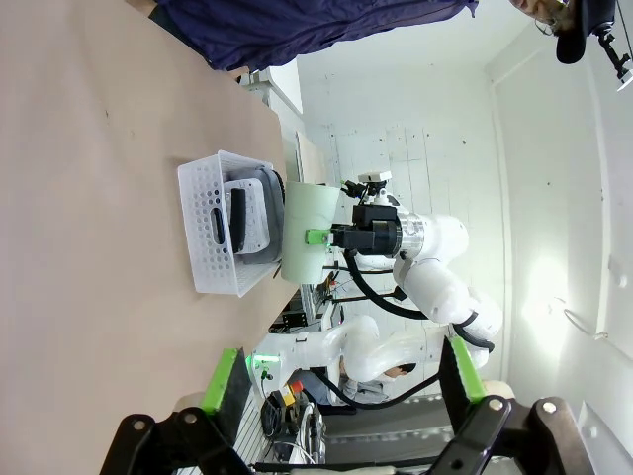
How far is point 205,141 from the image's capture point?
60.2cm

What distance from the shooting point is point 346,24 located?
504mm

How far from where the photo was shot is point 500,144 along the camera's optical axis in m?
3.494

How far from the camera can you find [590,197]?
2044 millimetres

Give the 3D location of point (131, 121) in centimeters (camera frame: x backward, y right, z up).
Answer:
(-38.3, -24.2, 16.9)

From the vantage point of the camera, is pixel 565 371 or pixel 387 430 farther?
pixel 387 430

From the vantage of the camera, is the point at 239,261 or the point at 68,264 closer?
the point at 68,264

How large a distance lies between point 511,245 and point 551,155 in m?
1.303

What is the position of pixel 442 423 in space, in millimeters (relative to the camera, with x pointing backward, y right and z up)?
(-3852, 1442, -2021)

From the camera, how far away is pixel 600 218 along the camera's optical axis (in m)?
1.957

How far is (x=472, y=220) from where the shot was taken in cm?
381.2

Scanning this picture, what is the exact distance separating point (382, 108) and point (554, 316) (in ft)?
9.482

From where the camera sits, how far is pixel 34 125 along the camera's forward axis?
230mm

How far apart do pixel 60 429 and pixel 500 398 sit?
336 mm

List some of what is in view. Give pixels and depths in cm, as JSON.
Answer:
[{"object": "basket", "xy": [213, 223], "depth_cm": 49.9}]

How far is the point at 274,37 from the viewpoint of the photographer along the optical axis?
0.526m

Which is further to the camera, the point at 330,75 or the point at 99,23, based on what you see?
the point at 330,75

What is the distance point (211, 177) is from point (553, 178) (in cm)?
297.6
